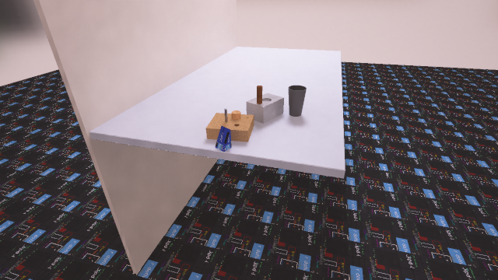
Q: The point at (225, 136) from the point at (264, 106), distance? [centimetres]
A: 21.4
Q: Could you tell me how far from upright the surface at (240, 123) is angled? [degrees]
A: 89
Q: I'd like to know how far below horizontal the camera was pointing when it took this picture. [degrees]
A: 30
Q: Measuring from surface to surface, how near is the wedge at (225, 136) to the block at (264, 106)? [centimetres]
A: 19.7
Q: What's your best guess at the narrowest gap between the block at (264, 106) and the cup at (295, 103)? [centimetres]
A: 1.7
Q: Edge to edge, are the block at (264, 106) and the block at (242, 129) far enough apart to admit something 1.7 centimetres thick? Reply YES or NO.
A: YES
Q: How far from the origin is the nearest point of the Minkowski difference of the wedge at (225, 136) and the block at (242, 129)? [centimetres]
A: 2.1
